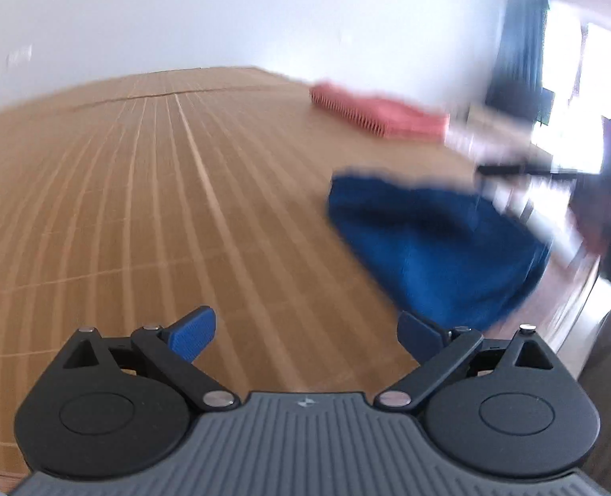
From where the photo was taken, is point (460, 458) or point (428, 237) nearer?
point (460, 458)

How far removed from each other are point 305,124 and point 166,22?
1395 mm

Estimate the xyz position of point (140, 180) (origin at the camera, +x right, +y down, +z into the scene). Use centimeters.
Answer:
(-17.7, -7.2, 27.7)

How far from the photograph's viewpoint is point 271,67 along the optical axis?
158.4cm

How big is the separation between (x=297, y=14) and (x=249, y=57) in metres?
0.432

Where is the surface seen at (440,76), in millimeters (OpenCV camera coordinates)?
(1275, -1627, 2265)

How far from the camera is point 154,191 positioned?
264 millimetres

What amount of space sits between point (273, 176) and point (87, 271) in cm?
21.0

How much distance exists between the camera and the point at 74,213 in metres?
0.218

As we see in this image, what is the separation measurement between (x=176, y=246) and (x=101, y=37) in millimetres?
1661

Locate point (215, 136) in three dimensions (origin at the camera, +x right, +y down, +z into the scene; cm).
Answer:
(-13.0, -16.1, 39.5)

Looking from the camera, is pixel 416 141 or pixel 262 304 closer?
pixel 262 304

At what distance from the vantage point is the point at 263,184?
0.975 ft

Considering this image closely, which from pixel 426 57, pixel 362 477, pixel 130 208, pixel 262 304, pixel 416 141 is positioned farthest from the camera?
pixel 426 57

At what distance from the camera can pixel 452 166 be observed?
1.442 feet

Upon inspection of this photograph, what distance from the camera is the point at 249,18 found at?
1.322 metres

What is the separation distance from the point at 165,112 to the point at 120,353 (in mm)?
556

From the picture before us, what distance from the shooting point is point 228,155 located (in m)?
0.346

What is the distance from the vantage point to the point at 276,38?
1474 millimetres

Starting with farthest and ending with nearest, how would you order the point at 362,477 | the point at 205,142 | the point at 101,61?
the point at 101,61 > the point at 205,142 > the point at 362,477

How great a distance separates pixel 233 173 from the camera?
311 mm

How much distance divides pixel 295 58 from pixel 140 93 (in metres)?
1.286

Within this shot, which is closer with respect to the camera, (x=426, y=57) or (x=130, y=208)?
(x=130, y=208)
